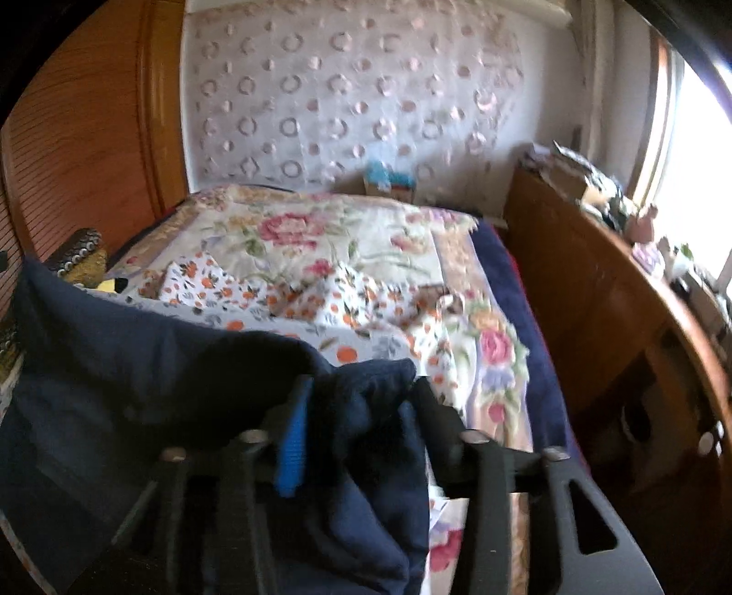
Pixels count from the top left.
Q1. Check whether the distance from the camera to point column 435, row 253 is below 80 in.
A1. Yes.

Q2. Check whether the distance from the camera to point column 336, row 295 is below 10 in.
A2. No.

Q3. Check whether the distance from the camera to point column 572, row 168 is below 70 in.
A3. Yes.

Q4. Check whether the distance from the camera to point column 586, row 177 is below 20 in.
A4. No.

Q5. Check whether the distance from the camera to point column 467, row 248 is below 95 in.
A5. Yes.

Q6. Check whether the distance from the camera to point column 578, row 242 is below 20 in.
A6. No.

